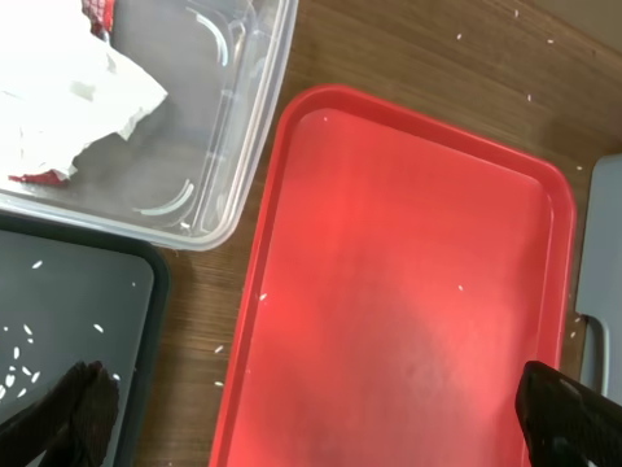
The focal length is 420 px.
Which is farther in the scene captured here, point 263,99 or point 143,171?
point 143,171

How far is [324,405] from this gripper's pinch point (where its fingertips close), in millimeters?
238

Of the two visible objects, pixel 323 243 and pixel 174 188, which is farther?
pixel 323 243

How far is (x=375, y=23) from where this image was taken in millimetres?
349

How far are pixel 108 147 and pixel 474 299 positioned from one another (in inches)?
12.21

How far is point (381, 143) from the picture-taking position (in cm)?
34.1

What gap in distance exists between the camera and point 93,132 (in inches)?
9.24

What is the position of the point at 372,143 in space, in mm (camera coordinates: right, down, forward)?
(49, -72, 338)

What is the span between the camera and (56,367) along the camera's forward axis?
257mm

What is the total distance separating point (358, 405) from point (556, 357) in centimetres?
19.8

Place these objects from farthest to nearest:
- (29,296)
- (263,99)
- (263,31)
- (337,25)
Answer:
(337,25)
(263,31)
(29,296)
(263,99)

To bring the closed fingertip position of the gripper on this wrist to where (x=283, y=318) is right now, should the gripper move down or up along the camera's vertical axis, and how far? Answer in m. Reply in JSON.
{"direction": "down", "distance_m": 0.028}

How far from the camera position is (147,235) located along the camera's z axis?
0.808 ft

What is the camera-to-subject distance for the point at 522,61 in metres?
0.403

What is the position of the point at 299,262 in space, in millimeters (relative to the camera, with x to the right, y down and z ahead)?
(-8, 22, 313)

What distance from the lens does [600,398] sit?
2.85 inches

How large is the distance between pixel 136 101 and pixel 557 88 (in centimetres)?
39.6

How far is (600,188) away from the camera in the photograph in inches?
16.38

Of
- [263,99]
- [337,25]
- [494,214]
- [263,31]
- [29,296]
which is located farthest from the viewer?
[494,214]

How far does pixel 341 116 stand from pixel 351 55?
0.054 meters

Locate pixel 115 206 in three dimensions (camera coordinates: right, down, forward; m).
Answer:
(-0.125, -0.017, 0.271)

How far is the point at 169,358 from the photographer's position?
0.281 metres

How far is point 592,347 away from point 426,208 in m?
0.223

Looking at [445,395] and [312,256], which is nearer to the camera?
[312,256]

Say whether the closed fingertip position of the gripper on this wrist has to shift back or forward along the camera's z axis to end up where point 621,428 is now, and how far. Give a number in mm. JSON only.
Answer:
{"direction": "back", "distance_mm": 32}

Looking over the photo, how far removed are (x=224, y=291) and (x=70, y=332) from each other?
3.84 inches

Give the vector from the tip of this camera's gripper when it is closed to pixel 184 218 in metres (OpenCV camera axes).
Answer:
(-0.085, -0.044, 0.189)
